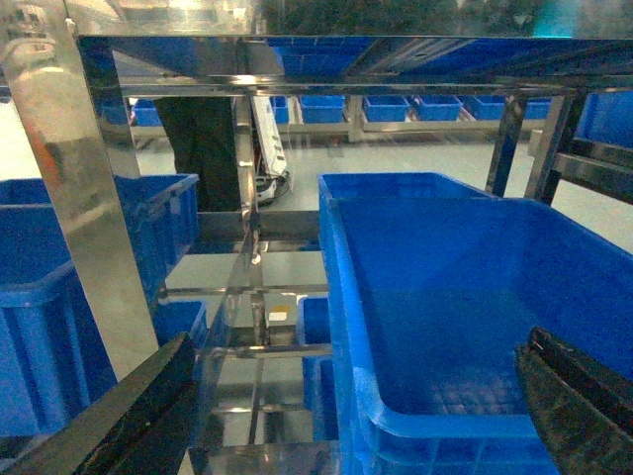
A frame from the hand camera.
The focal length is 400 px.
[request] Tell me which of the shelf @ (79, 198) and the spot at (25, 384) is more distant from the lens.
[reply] the spot at (25, 384)
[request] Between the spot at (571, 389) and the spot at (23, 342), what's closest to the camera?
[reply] the spot at (571, 389)
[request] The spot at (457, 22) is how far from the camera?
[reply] 18.3 cm
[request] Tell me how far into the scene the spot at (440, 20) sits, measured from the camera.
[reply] 18.3 cm
